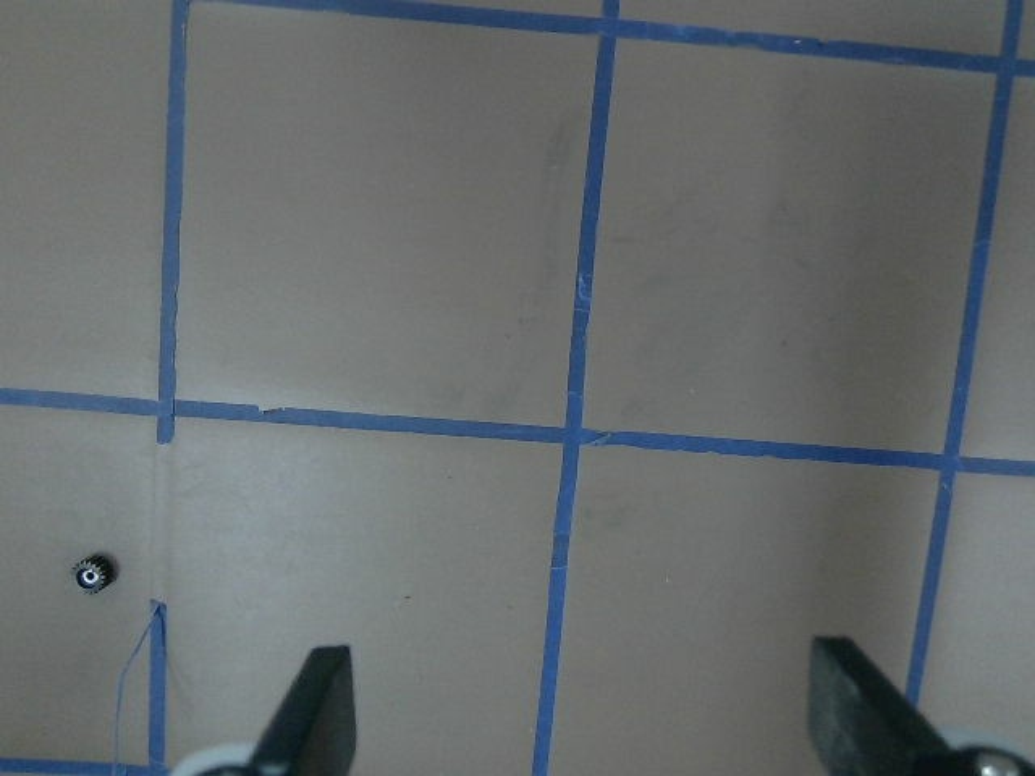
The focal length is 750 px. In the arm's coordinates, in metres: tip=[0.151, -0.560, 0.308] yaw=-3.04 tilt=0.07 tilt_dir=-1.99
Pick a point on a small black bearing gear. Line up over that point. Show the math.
Small black bearing gear: at (94, 573)
Where the gripper would land: (525, 457)
Error right in the picture: about -0.264 m
Error up in the picture: about -0.064 m
Picture right, in the arm's axes = (cos(yaw), sin(yaw)) = (cos(-3.04), sin(-3.04)) = (-0.995, -0.101)
Picture up, in the arm's axes = (-sin(yaw), cos(yaw)) = (0.101, -0.995)
Move = error right * picture right + error up * picture up = -0.264 * (-0.995, -0.101) + (-0.064) * (0.101, -0.995) = (0.256, 0.090) m
Target = tip + move = (0.151, -0.560) + (0.256, 0.090) = (0.407, -0.470) m
Length of the move = sqrt(0.256^2 + 0.090^2) = 0.271 m
Lined up before moving (within 0.02 m)? 0.271 >= 0.02, so no
